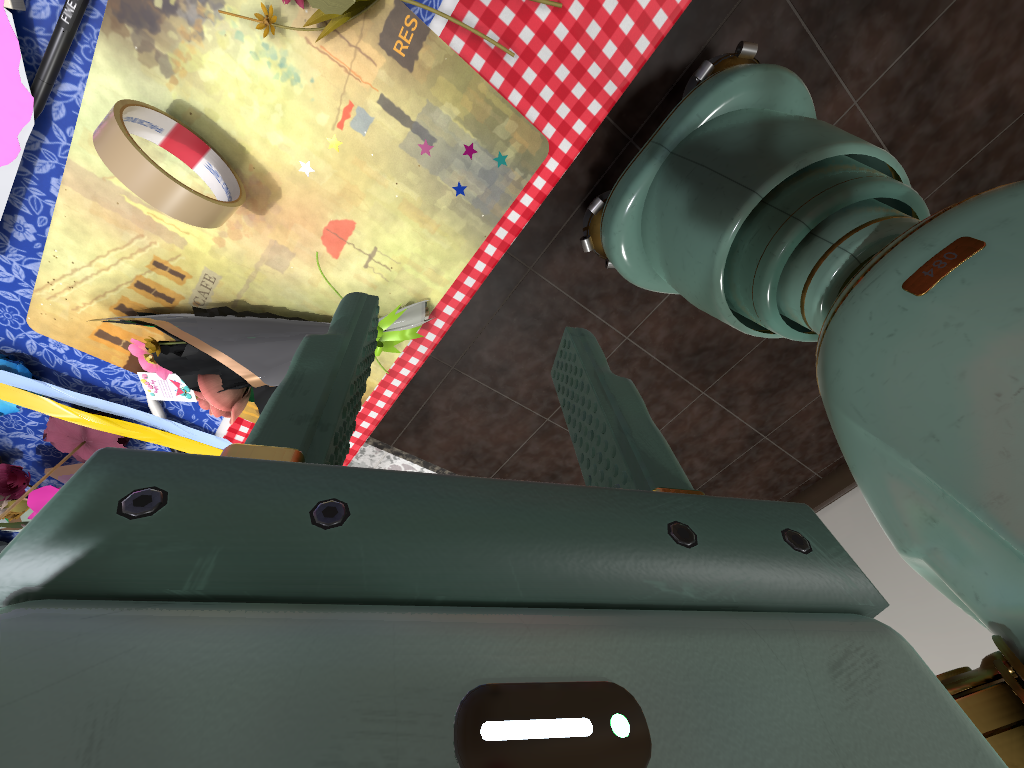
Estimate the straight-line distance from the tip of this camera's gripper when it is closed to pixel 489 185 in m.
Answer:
0.283

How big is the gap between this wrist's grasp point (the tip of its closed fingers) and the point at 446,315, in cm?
31.3

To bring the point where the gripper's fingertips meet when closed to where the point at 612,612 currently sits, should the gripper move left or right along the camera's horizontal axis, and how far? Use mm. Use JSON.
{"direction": "right", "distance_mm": 26}

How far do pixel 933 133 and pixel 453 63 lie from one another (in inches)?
56.31

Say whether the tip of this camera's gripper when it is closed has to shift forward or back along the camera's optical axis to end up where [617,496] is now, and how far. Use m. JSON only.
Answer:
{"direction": "back", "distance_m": 0.080}

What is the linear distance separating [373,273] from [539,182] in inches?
6.84

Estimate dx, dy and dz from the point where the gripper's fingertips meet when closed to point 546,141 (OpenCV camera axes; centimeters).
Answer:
(4.3, -18.7, 22.1)

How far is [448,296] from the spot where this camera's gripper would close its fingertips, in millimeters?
305

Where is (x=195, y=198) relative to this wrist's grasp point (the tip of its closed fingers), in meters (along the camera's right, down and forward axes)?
(-0.200, -0.109, 0.150)

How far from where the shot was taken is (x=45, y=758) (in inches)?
1.31

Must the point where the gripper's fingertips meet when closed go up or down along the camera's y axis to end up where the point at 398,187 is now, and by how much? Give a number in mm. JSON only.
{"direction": "up", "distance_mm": 152}

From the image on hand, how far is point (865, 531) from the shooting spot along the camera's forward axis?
1701mm

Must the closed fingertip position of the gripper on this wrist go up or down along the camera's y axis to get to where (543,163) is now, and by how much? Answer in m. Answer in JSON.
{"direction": "up", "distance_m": 0.174}

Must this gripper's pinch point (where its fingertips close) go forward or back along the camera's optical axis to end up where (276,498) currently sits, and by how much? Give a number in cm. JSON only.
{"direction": "back", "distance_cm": 9.5}

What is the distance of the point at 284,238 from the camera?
0.394 m

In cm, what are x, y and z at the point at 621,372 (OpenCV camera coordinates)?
(36.1, -3.8, 146.6)

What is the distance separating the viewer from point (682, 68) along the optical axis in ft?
3.274

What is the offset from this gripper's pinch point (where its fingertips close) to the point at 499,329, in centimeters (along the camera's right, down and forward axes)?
(-2.3, -14.7, 117.7)

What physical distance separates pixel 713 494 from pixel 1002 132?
1400 mm

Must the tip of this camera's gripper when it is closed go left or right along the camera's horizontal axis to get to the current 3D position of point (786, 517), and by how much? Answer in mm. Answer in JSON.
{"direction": "right", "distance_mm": 61}
